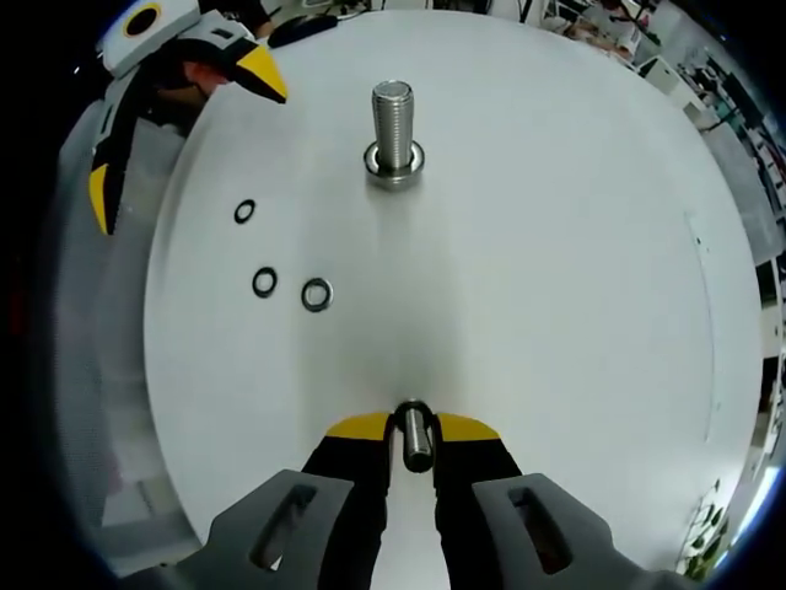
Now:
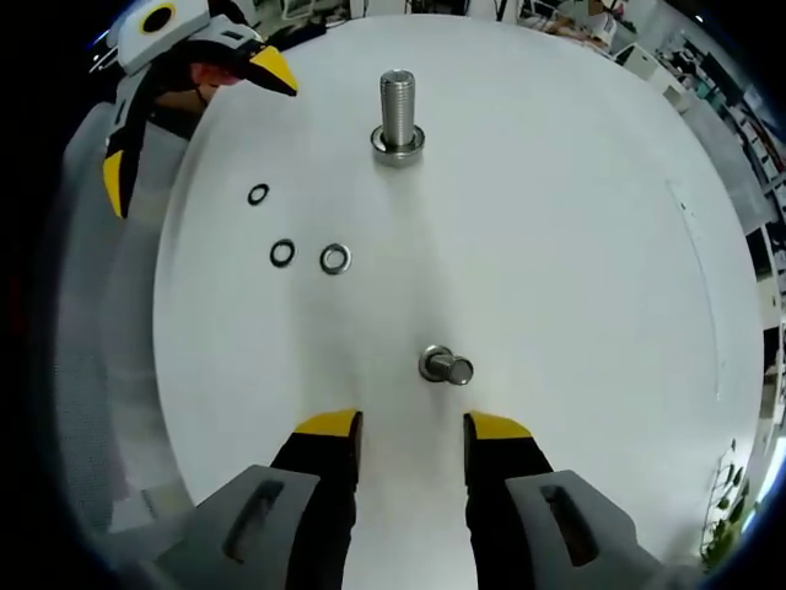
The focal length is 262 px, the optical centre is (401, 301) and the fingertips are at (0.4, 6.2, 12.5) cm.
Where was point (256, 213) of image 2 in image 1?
[241, 232]
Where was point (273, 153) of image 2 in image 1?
[264, 162]
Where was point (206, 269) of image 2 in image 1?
[192, 288]
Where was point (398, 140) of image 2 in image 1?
[394, 162]
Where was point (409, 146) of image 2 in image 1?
[406, 170]
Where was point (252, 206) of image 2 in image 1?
[238, 224]
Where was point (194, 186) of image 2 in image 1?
[186, 194]
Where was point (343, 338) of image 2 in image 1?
[325, 364]
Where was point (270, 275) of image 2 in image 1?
[252, 305]
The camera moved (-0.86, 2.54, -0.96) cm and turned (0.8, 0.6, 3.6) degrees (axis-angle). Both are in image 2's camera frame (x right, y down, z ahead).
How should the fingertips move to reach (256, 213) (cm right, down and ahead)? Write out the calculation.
In image 1: (241, 232)
Lens distortion: too large to triangulate
Depth by eye ≈ 15.9 cm
Right of the camera ≈ -10.4 cm
Down from the camera ≈ -6.3 cm
From the fingertips = (right, down, depth) - fingertips = (-10.4, -6.3, 15.9) - (0.4, 6.2, 12.5) = (-10.8, -12.5, 3.4) cm
Would closing now pinch that exact spot? no
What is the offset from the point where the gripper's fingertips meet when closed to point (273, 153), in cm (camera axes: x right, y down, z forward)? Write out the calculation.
In image 1: (264, 162)
Lens distortion: too large to triangulate
Depth by eye ≈ 17.2 cm
Right of the camera ≈ -10.6 cm
Down from the camera ≈ -12.2 cm
From the fingertips = (right, down, depth) - fingertips = (-10.6, -12.2, 17.2) - (0.4, 6.2, 12.5) = (-11.0, -18.4, 4.7) cm
Would closing now pinch that exact spot? no
